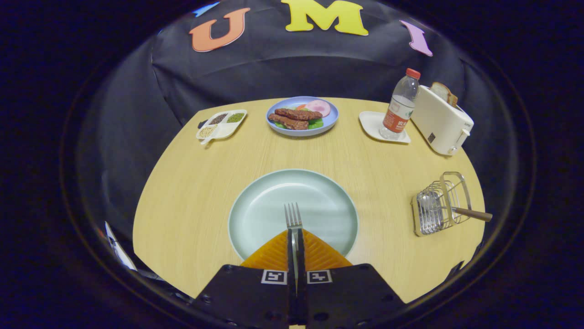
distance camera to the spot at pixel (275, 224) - 0.222 meters
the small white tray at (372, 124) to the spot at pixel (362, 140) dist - 0.094 meters
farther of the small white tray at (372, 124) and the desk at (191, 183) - The small white tray
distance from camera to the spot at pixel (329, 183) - 0.246 meters
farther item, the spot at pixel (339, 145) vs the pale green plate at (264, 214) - The spot at pixel (339, 145)
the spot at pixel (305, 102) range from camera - 0.449 meters
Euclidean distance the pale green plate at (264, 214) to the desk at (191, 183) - 0.215 meters
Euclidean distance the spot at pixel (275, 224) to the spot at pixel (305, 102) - 0.427 meters
